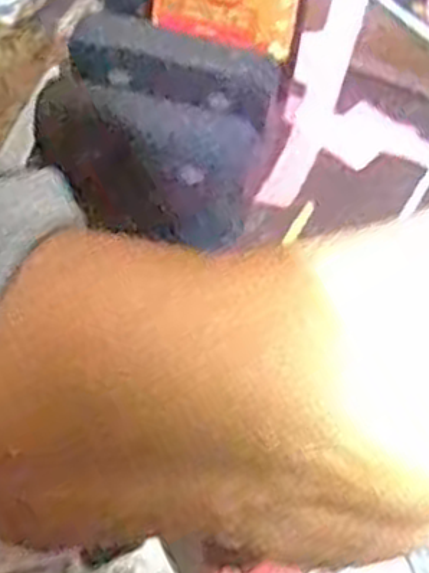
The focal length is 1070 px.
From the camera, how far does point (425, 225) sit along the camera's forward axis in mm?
221

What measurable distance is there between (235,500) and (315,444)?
0.025m

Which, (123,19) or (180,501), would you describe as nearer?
(180,501)

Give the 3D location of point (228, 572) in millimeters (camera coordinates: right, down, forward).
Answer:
(5, 112, 442)

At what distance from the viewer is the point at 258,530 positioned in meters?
0.221

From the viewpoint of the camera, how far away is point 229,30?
519mm

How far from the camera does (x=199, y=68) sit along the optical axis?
494 millimetres

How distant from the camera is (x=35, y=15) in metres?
0.622

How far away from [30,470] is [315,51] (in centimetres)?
41.9

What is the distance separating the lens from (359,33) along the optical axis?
1.954 ft

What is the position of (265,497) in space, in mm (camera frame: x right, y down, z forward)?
(10, 40, 215)

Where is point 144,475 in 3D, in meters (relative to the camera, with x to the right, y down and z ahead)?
(-0.014, 0.037, 0.220)

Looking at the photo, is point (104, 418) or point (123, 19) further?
point (123, 19)

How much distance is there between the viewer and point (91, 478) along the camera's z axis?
8.81 inches

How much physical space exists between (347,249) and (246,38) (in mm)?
323

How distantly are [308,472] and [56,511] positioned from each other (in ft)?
0.184

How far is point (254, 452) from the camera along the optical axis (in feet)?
0.681

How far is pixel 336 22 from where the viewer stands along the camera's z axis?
594mm
